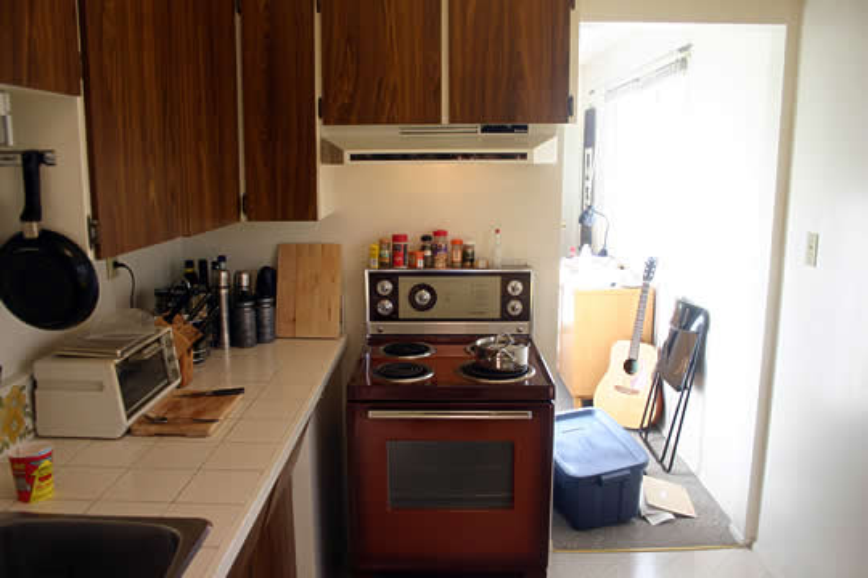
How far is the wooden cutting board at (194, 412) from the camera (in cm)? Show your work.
Edges: (130, 432), (244, 389)
Physical size: about 31.5 cm
Size in pixels = sqrt((244 - 130)^2 + (432 - 389)^2) = 122 px
Focal length: about 690 px
Distance from the camera = focal length * physical size / size in pixels = 690 * 31.5 / 122 = 178.2 cm
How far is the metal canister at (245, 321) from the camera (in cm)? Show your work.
Edges: (243, 301), (244, 348)
Physical size: about 16.7 cm
Size in pixels = sqrt((244 - 243)^2 + (348 - 301)^2) = 47 px
Distance from the camera = focal length * physical size / size in pixels = 690 * 16.7 / 47 = 245.2 cm
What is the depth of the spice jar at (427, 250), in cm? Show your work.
Edges: (426, 233), (427, 268)
Physical size: about 13.4 cm
Size in pixels = sqrt((427 - 426)^2 + (268 - 233)^2) = 35 px
Distance from the camera = focal length * physical size / size in pixels = 690 * 13.4 / 35 = 264.2 cm
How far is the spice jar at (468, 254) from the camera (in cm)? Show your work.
Edges: (469, 241), (468, 268)
Physical size: about 10.5 cm
Size in pixels = sqrt((469 - 468)^2 + (268 - 241)^2) = 27 px
Distance from the camera = focal length * physical size / size in pixels = 690 * 10.5 / 27 = 268.3 cm
